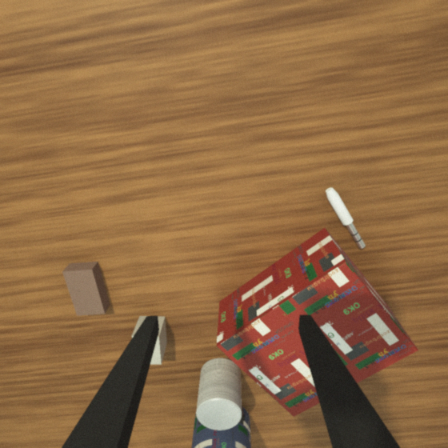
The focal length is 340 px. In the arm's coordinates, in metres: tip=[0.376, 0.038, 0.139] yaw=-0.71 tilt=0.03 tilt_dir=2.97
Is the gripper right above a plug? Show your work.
Plug: pixel (344, 215)
Where the gripper would land: (231, 197)
Error right in the picture ~ 0.098 m
Error up in the picture ~ -0.014 m
Picture right, in the arm's axes = (cos(yaw), sin(yaw)) = (cos(-0.71), sin(-0.71)) = (0.758, -0.652)
Picture up, in the arm's axes = (-sin(yaw), cos(yaw)) = (0.652, 0.758)
Move = error right * picture right + error up * picture up = 0.098 * (0.758, -0.652) + (-0.014) * (0.652, 0.758) = (0.065, -0.075) m
Goal = tip + move = (0.376, 0.038) + (0.065, -0.075) = (0.441, -0.037) m
Length of the move = sqrt(0.065**2 + (-0.075)**2) = 0.099 m
Lined up (within 0.02 m)? 0.099 >= 0.02, so no
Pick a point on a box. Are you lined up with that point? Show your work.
Box: pixel (333, 305)
Where the gripper would land: (231, 197)
Error right in the picture ~ 0.079 m
Error up in the picture ~ -0.068 m
Picture right, in the arm's axes = (cos(yaw), sin(yaw)) = (cos(-0.71), sin(-0.71)) = (0.758, -0.652)
Picture up, in the arm's axes = (-sin(yaw), cos(yaw)) = (0.652, 0.758)
Move = error right * picture right + error up * picture up = 0.079 * (0.758, -0.652) + (-0.068) * (0.652, 0.758) = (0.016, -0.103) m
Goal = tip + move = (0.376, 0.038) + (0.016, -0.103) = (0.392, -0.065) m
Length of the move = sqrt(0.016**2 + (-0.103)**2) = 0.104 m
Lined up (within 0.02 m)? 0.104 >= 0.02, so no
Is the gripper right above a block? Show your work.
Block: pixel (86, 288)
Where the gripper would land: (231, 197)
Error right in the picture ~ -0.140 m
Error up in the picture ~ -0.086 m
Picture right, in the arm's axes = (cos(yaw), sin(yaw)) = (cos(-0.71), sin(-0.71)) = (0.758, -0.652)
Picture up, in the arm's axes = (-sin(yaw), cos(yaw)) = (0.652, 0.758)
Move = error right * picture right + error up * picture up = -0.140 * (0.758, -0.652) + (-0.086) * (0.652, 0.758) = (-0.162, 0.026) m
Goal = tip + move = (0.376, 0.038) + (-0.162, 0.026) = (0.214, 0.064) m
Length of the move = sqrt((-0.162)**2 + 0.026**2) = 0.164 m
Lined up (within 0.02 m)? 0.164 >= 0.02, so no
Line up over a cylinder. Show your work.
Cylinder: pixel (219, 394)
Where the gripper would land: (231, 197)
Error right in the picture ~ -0.013 m
Error up in the picture ~ -0.185 m
Picture right, in the arm's axes = (cos(yaw), sin(yaw)) = (cos(-0.71), sin(-0.71)) = (0.758, -0.652)
Picture up, in the arm's axes = (-sin(yaw), cos(yaw)) = (0.652, 0.758)
Move = error right * picture right + error up * picture up = -0.013 * (0.758, -0.652) + (-0.185) * (0.652, 0.758) = (-0.130, -0.132) m
Goal = tip + move = (0.376, 0.038) + (-0.130, -0.132) = (0.246, -0.094) m
Length of the move = sqrt((-0.130)**2 + (-0.132)**2) = 0.185 m
Lined up before moving (within 0.02 m)? 0.185 >= 0.02, so no
